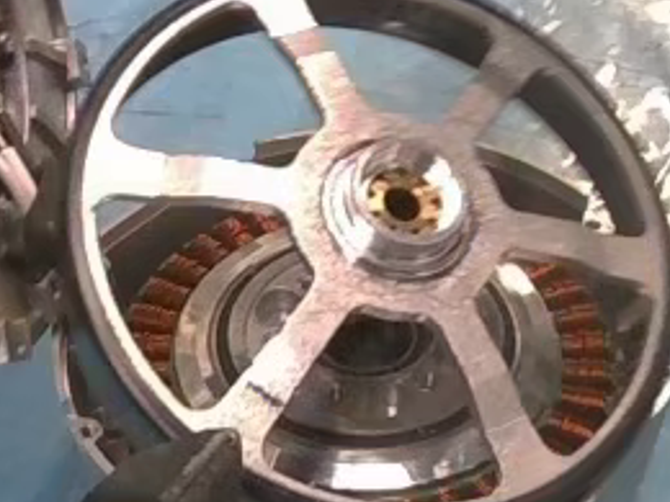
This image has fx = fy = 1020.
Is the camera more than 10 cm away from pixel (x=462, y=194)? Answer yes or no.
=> Yes.
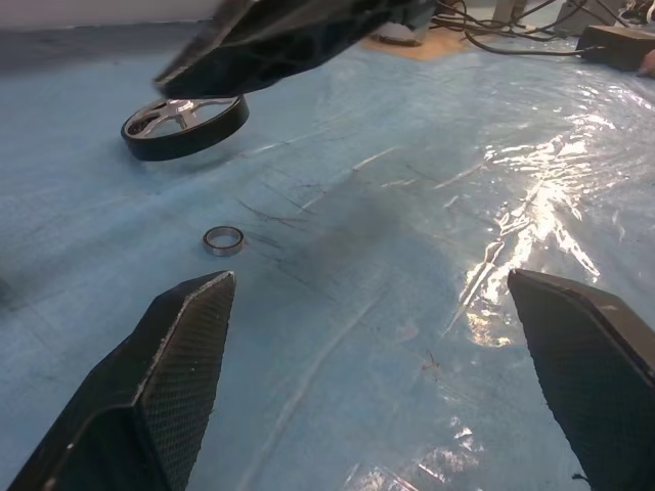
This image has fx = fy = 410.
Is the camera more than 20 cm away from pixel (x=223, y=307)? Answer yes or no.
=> No.
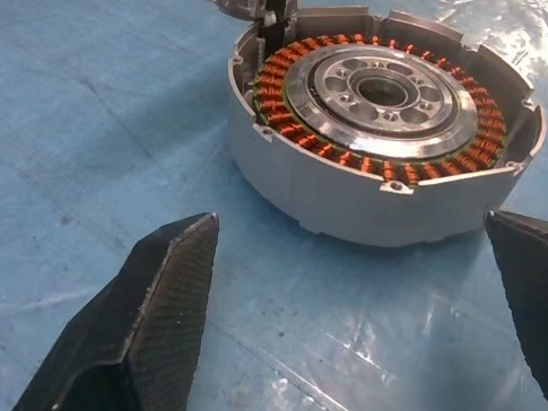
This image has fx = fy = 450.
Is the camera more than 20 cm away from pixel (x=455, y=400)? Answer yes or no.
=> No.
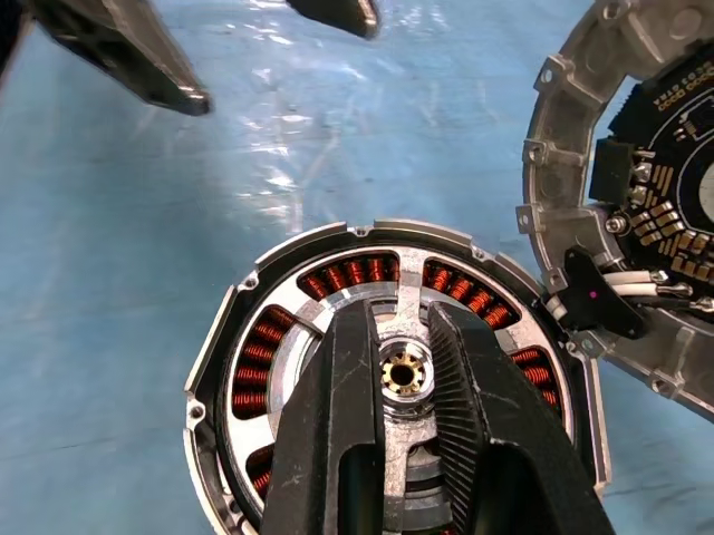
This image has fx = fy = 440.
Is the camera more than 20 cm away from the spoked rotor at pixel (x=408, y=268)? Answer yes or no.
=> No.
